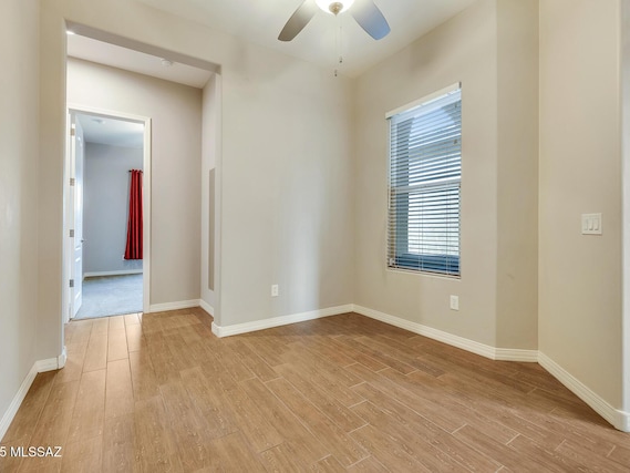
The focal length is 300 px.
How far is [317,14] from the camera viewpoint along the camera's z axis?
101 inches

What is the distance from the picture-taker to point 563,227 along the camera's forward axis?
199 cm

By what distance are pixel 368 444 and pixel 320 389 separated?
55cm

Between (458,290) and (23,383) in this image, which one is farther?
(458,290)

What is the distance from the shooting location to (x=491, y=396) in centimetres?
181

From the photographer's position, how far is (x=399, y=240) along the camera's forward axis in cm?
320

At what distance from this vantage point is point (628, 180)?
152 centimetres

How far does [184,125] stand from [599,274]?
439 cm

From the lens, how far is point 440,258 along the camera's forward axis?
2773mm

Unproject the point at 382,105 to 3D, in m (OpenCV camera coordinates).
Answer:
(0.77, -1.47, 3.31)

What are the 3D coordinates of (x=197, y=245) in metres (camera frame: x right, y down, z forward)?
(-1.59, 0.12, 4.06)

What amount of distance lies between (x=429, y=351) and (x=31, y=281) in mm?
2986

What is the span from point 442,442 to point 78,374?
2.38 meters

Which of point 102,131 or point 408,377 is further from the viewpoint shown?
point 102,131

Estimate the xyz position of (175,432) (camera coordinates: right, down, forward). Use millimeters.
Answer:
(-701, 988, 1508)

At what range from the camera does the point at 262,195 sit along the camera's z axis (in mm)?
3047

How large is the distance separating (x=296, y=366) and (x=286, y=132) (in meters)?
2.30

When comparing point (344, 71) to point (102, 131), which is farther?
point (102, 131)

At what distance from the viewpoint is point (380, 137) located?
335cm

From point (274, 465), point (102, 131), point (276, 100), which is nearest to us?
point (274, 465)

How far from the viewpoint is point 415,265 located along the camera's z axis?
301cm

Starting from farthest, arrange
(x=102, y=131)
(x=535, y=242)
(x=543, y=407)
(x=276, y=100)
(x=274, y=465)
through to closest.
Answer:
(x=102, y=131) > (x=276, y=100) > (x=535, y=242) > (x=543, y=407) > (x=274, y=465)

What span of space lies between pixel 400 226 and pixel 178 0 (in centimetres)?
282
